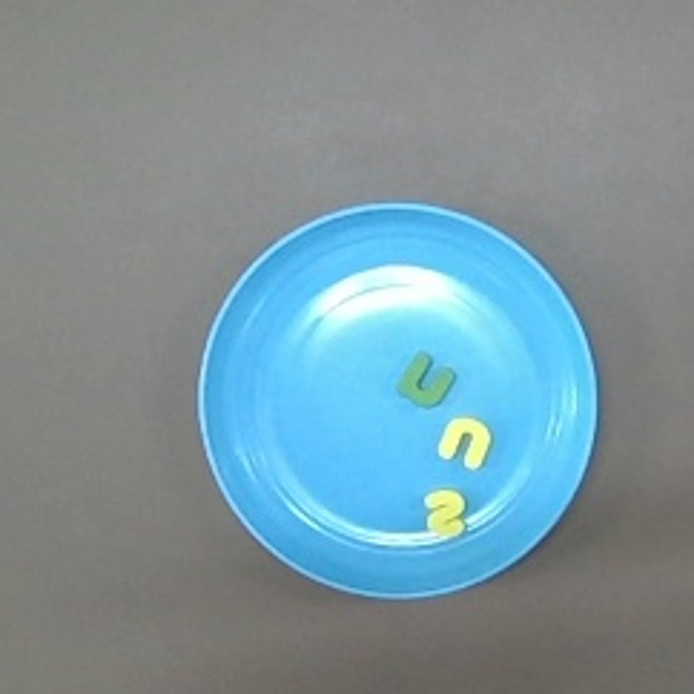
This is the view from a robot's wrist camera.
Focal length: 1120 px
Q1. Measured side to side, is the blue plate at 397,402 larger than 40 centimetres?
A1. No

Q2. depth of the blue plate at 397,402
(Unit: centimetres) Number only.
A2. 57.2

